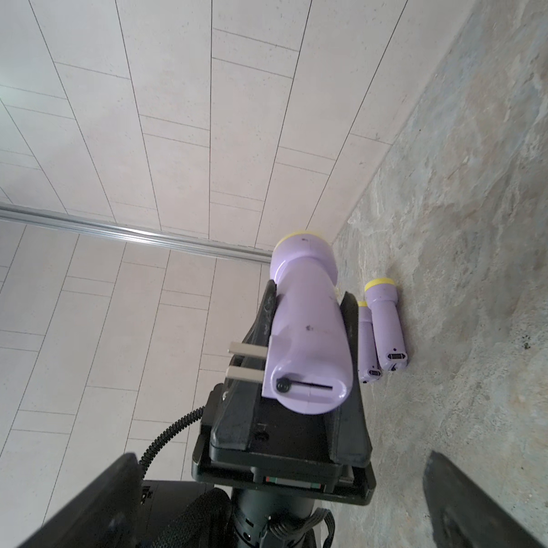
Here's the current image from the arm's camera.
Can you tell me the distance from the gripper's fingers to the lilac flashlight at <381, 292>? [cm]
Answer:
39.5 centimeters.
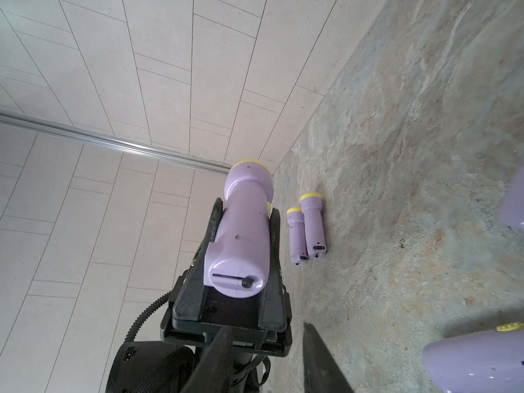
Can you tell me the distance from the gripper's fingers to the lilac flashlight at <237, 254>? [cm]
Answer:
5.0 centimeters.
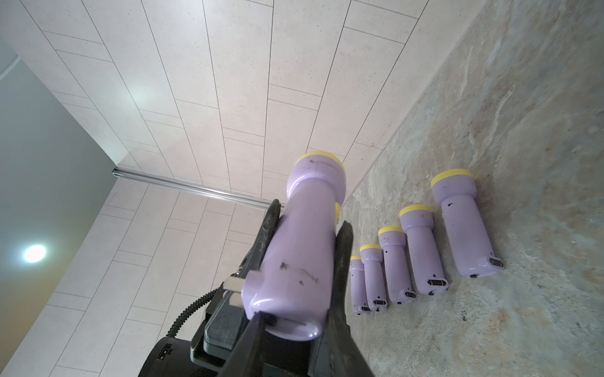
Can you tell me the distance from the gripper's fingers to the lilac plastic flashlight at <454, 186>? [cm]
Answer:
28.5 centimeters.
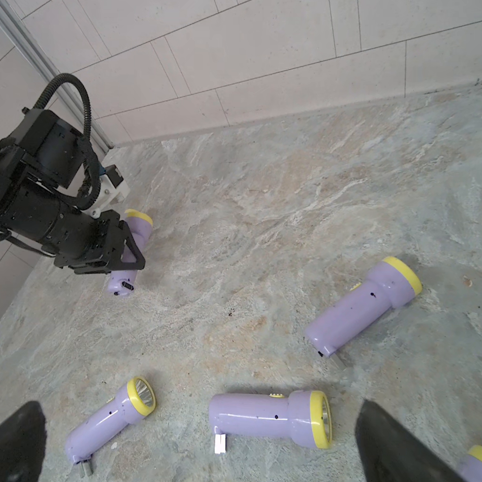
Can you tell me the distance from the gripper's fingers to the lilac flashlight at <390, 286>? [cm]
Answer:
30.8 centimeters.
